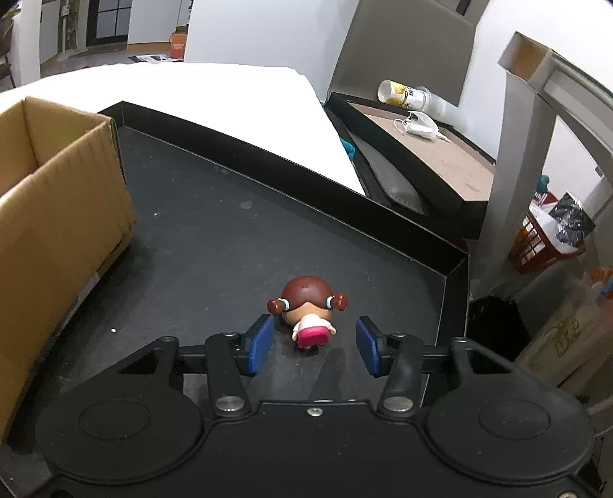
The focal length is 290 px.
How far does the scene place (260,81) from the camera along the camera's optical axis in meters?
0.47

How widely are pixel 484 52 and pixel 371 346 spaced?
0.94 meters

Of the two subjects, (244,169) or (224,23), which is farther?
(224,23)

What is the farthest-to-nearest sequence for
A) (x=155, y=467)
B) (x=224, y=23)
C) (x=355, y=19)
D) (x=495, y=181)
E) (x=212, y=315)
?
(x=224, y=23) → (x=355, y=19) → (x=495, y=181) → (x=212, y=315) → (x=155, y=467)

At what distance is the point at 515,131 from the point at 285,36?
57.73 inches

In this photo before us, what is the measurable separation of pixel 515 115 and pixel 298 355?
269mm

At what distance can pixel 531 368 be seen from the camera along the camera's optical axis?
1.181 ft

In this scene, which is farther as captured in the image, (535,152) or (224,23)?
(224,23)

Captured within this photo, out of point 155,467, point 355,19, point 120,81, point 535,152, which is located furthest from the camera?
point 355,19

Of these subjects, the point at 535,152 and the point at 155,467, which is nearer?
the point at 155,467

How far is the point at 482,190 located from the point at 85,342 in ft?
2.06

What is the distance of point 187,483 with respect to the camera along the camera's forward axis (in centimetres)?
3.3

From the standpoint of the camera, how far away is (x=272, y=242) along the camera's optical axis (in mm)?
224

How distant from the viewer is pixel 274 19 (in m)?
1.10

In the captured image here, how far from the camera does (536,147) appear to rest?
193 millimetres

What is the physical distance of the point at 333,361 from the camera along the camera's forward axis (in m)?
0.18

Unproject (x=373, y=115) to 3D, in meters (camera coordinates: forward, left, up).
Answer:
(0.587, -0.133, 0.310)

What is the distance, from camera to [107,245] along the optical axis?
138mm

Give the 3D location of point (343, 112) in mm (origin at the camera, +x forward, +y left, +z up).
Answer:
(482, -52, 258)

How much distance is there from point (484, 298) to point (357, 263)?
436mm

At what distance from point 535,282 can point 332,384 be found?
2.030ft

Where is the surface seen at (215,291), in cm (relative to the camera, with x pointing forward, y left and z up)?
(18.6, 6.8, -2.6)

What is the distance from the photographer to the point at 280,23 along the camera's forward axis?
3.683 feet
